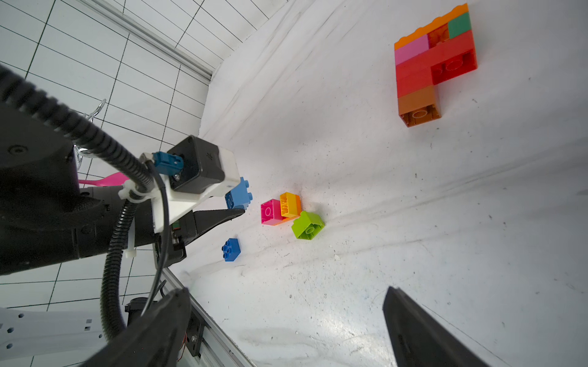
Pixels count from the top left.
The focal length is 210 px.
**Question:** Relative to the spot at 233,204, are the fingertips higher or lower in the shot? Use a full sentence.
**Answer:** The fingertips are lower in the shot.

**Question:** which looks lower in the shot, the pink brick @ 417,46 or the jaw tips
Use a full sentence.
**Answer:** In the shot, the jaw tips appear lower than the pink brick @ 417,46.

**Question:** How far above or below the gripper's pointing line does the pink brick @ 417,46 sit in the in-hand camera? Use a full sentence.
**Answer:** To bring the jaws onto the pink brick @ 417,46 vertically in the wrist view, the gripper should travel 11.1 cm up.

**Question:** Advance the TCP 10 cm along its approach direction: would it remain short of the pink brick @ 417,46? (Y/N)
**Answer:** Y

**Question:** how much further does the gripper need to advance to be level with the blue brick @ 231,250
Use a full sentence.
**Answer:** Only counting the approach direction, the blue brick @ 231,250 is forward of the fingertip plane by 24.6 cm.

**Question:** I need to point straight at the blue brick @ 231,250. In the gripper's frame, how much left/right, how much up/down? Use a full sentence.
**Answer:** Aligning the claw with the blue brick @ 231,250 in the tool frame takes 11.0 cm to the left and 20.4 cm down.

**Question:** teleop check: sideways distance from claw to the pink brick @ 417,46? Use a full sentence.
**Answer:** Centering the tool tip on the pink brick @ 417,46 calls for a sideways translation of 13.5 cm to the right.

